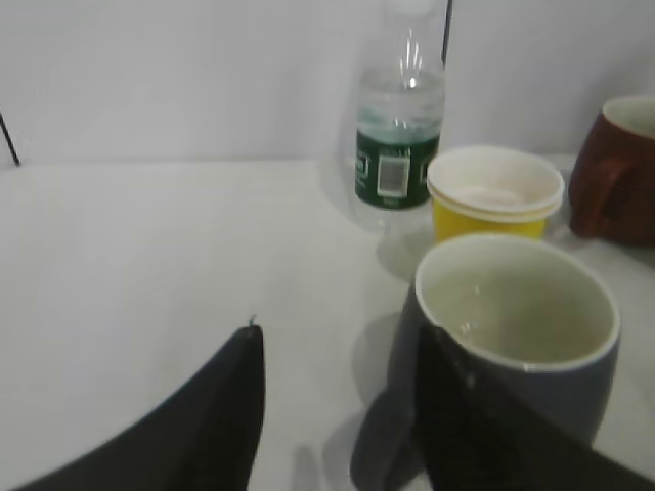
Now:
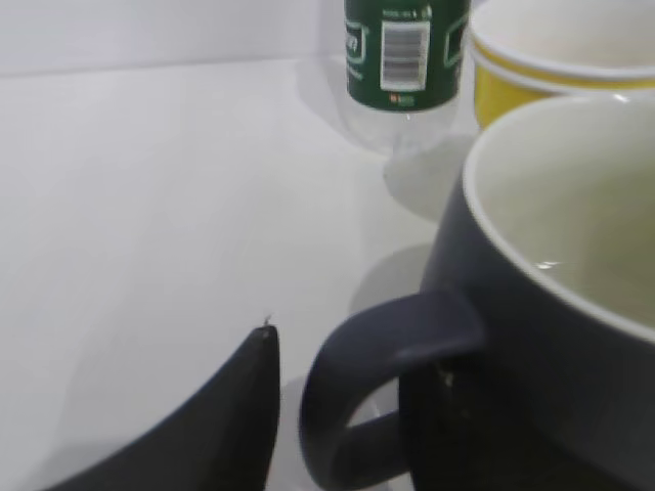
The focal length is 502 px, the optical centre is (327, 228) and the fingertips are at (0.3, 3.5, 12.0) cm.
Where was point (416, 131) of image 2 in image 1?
[400, 222]
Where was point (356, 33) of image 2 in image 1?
[362, 159]
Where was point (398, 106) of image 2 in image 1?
[388, 206]
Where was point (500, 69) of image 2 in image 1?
[442, 200]
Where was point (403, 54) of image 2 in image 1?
[392, 175]
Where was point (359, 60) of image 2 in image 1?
[364, 176]
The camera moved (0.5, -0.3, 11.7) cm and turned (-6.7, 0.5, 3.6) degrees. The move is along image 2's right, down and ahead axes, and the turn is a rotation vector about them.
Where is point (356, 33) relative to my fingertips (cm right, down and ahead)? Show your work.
In image 1: (362, 159)
Lens distortion: small
Without the rotation = (362, 159) rotated by (6.7, -0.5, -3.6) degrees = (352, 96)
Shift in y = 96 − 33 = 63 px
Pixels from centre = 96 − 228 = -132 px
Depth = (focal length × move down − pixels from centre × move ahead) / shift = (502 × (-0.3) − (-132) × 11.7) / 63 = (-150.6 − (-1544.4)) / 63 = 1393.8 / 63 = 22.1 cm
Right of the camera = (x − centre x) × depth / focal length = (356 − 327) × 22.1 / 502 = 1.3 cm
Down from the camera = (y − centre y) × depth / focal length = (33 − 228) × 22.1 / 502 = -8.6 cm
Offset = (right, down, depth) − fingertips = (1.3, -8.6, 22.1) − (0.3, 3.5, 12.0) = (1.0, -12.1, 10.1) cm
If I closed now, would that point be between the fingertips? no
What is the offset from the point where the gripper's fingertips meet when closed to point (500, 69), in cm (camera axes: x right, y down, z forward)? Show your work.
In image 1: (442, 200)
Lens distortion: small
Without the rotation = (442, 200) rotated by (6.7, -0.5, -3.6) degrees = (435, 133)
Shift in x = 435 − 500 = -65 px
Pixels from centre = 435 − 327 = 108 px
Depth = (focal length × move right − pixels from centre × move ahead) / shift = (502 × 0.5 − 108 × 11.7) / (-65) = (251 − 1263.6) / (-65) = -1012.6 / (-65) = 15.6 cm
Right of the camera = (x − centre x) × depth / focal length = (500 − 327) × 15.6 / 502 = 5.4 cm
Down from the camera = (y − centre y) × depth / focal length = (69 − 228) × 15.6 / 502 = -4.9 cm
Offset = (right, down, depth) − fingertips = (5.4, -4.9, 15.6) − (0.3, 3.5, 12.0) = (5.1, -8.4, 3.6) cm
If I closed now, would that point be between the fingertips? no
